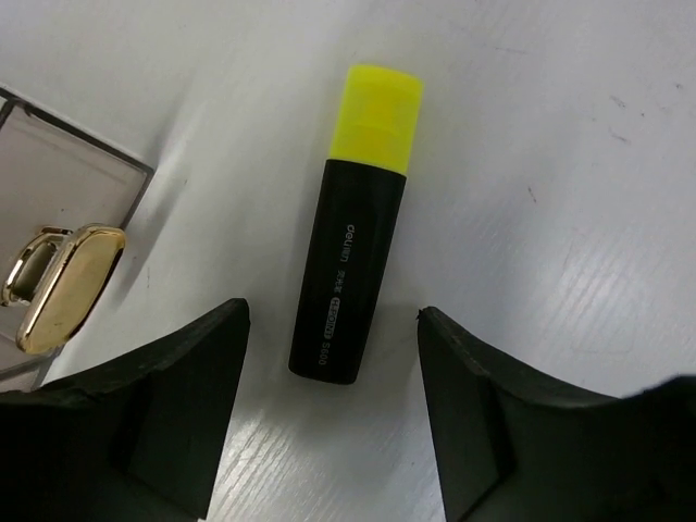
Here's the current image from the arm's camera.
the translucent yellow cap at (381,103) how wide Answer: 2.6cm
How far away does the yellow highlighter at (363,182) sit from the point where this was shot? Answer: 13.7cm
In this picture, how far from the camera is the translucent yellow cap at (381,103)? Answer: 13.8cm
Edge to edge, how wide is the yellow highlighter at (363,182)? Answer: 2.6cm
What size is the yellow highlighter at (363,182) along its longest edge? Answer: 10.4cm
